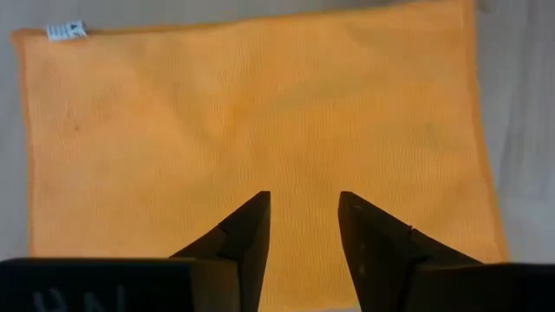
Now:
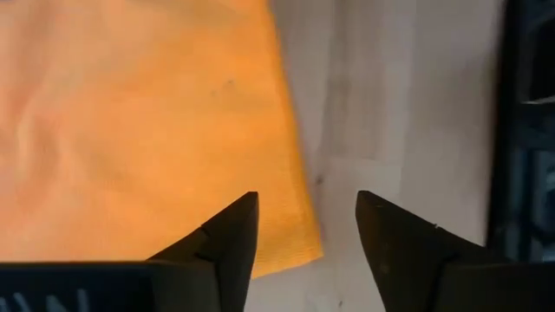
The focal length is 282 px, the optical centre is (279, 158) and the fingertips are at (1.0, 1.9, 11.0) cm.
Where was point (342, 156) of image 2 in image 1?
[515, 196]
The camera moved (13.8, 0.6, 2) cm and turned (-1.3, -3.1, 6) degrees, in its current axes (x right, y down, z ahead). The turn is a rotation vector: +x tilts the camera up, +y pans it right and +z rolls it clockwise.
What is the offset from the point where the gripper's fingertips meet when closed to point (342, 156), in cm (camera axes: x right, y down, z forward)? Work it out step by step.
In image 1: (515, 196)
Lens distortion: small
Without the rotation = (515, 196) rotated by (1.3, 3.1, -6) degrees = (544, 164)
Shift in x = 544 - 342 = 202 px
Pixels from centre = 544 - 279 = 265 px
Depth = (focal length × move right - pixels from centre × move ahead) / shift = (282 × 13.8 - 265 × 2) / 202 = (3891.6 - 530) / 202 = 3361.6 / 202 = 16.6 cm
Right of the camera = (x - centre x) × depth / focal length = (342 - 279) × 16.6 / 282 = 3.7 cm
Down from the camera = (y - centre y) × depth / focal length = (156 - 158) × 16.6 / 282 = -0.1 cm
From the fingertips = (right, down, depth) - fingertips = (3.7, -0.1, 16.6) - (1.0, 1.9, 11.0) = (2.7, -2.0, 5.6) cm
Is that point where the fingertips would close? no
